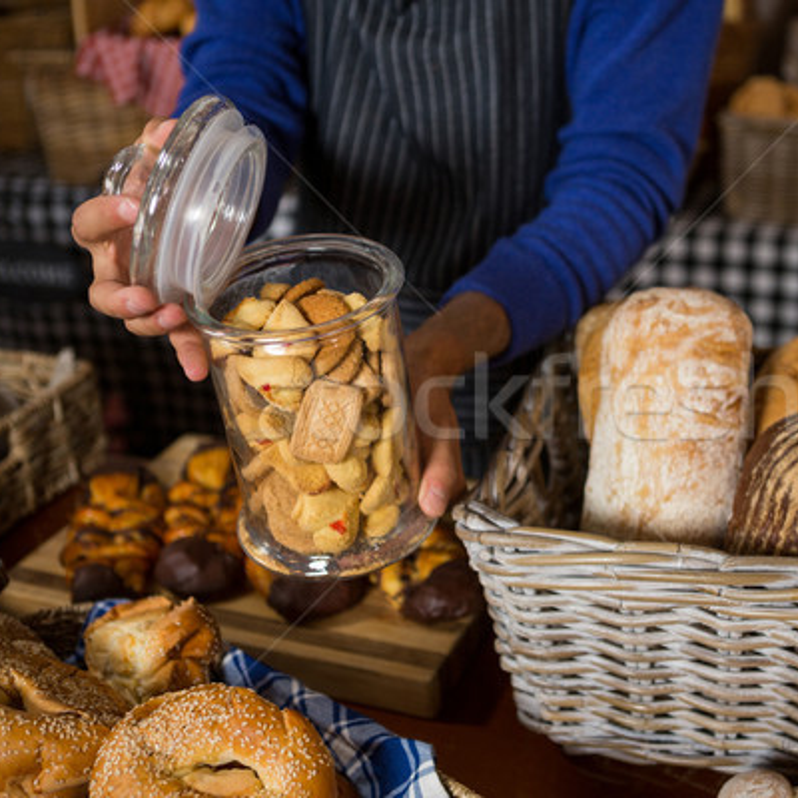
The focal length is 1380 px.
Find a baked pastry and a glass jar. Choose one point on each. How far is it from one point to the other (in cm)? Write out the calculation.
Baked pastry: pixel (669, 417), depth ≈ 96.7 cm
Glass jar: pixel (286, 350), depth ≈ 79.9 cm
Offset in the image plane ≈ 24.3 cm
Depth offset = 96.7 − 79.9 = 16.8 cm
Straight-line distance = √(offset in the image plane² + depth offset²) = √(24.3² + 16.8²) = 29.5 cm
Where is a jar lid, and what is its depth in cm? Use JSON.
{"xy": [192, 200], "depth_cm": 76.3}
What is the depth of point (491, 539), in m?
0.847
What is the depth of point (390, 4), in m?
1.252
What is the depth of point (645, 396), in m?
0.975
